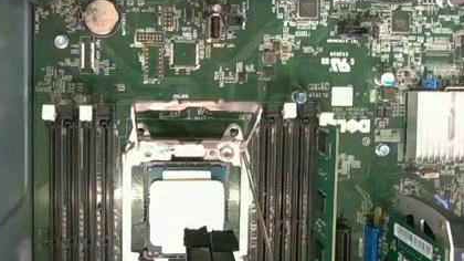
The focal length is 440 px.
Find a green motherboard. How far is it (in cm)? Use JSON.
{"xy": [197, 31], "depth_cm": 26.3}
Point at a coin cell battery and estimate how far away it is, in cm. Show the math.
Location: (99, 12)
Edges: (91, 0), (111, 34)
Apparent span = √((111 - 91)² + (34 - 0)²) = 39 px
Physical span ≈ 2.3 cm
Depth = focal length × physical span / apparent span = 440 × 2.3 / 39 = 25.9 cm
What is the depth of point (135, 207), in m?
0.263
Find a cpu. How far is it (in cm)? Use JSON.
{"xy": [186, 213], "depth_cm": 25.7}
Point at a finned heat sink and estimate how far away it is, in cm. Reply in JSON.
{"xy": [449, 125], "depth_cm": 26.2}
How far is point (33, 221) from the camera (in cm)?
26.6
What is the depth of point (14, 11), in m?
0.233
